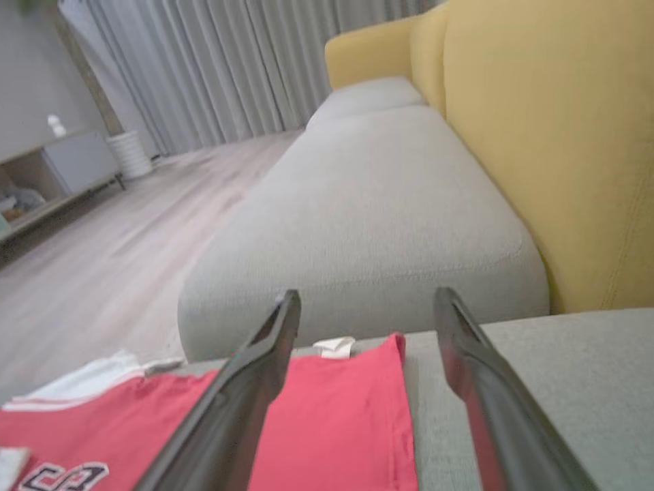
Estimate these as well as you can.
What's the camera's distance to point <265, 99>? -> around 330 centimetres
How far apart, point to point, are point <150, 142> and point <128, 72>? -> around 62 centimetres
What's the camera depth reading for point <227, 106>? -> around 339 centimetres
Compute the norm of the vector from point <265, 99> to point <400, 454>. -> around 350 centimetres
